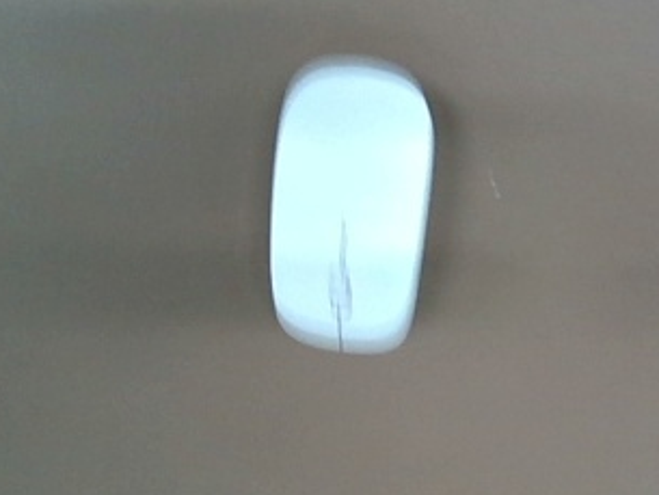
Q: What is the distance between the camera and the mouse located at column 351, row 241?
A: ~0.330 meters
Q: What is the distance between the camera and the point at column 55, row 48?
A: ~0.329 meters
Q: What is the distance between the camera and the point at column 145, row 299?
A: ~0.362 meters
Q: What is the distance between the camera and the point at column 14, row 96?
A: ~0.338 meters
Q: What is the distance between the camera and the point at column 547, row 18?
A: ~0.295 meters
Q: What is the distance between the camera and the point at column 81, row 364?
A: ~0.379 meters
